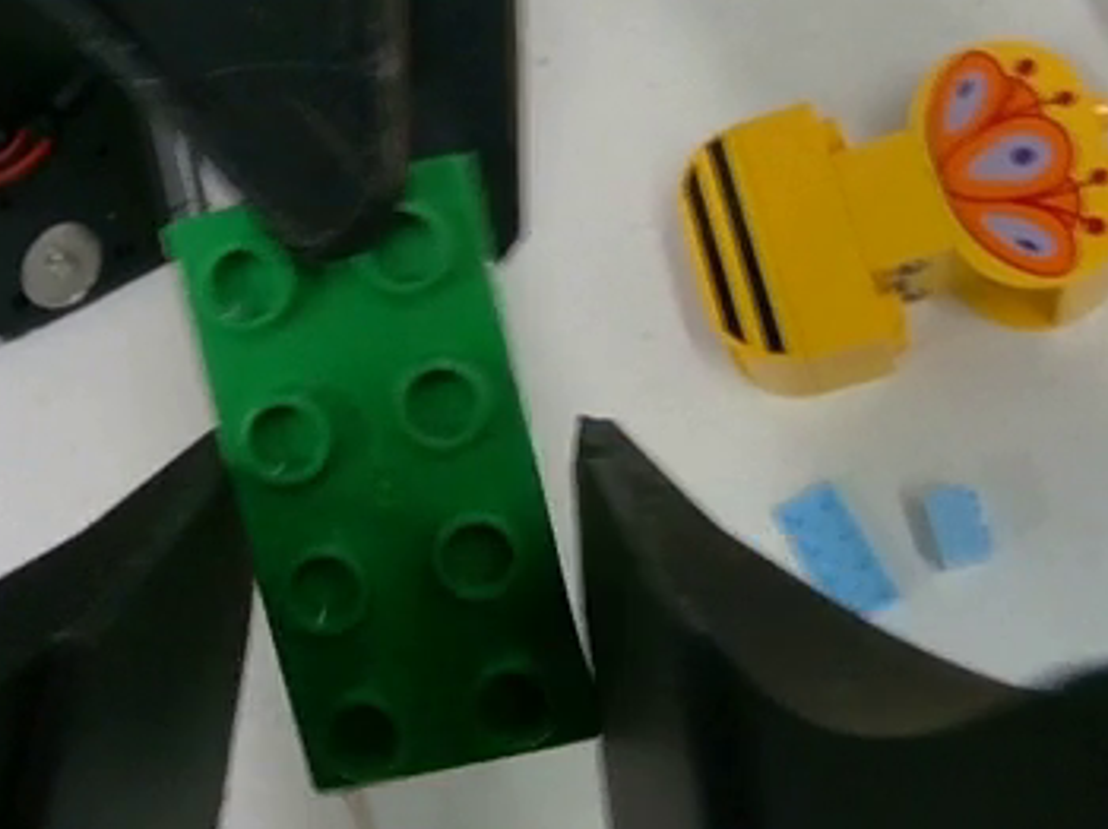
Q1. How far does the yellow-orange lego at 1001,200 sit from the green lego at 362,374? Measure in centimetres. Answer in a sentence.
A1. The distance of the green lego at 362,374 from the yellow-orange lego at 1001,200 is about 20.1 cm.

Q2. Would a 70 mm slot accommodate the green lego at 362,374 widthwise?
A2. yep

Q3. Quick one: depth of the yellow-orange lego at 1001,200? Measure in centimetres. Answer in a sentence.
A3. The yellow-orange lego at 1001,200 is at a depth of 27.7 cm.

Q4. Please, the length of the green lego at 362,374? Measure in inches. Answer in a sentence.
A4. The actual length of the green lego at 362,374 is close to 2.1 in.

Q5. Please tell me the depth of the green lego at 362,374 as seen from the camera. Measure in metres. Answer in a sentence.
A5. In this image, the depth of the green lego at 362,374 is roughly 0.126 m.

